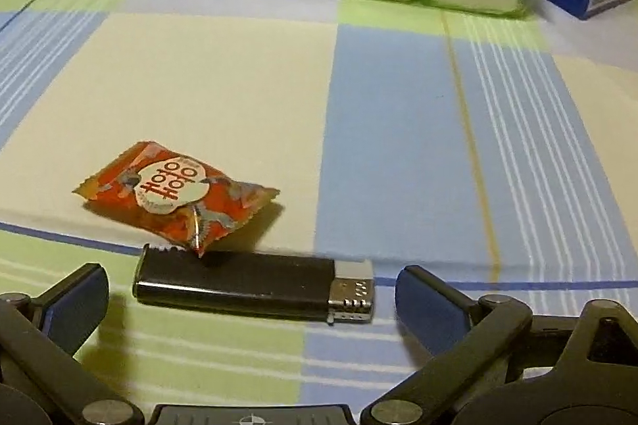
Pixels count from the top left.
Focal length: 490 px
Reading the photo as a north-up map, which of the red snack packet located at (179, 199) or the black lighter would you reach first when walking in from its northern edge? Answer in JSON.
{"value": "the red snack packet"}
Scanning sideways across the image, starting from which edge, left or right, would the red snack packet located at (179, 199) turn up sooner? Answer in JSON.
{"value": "left"}
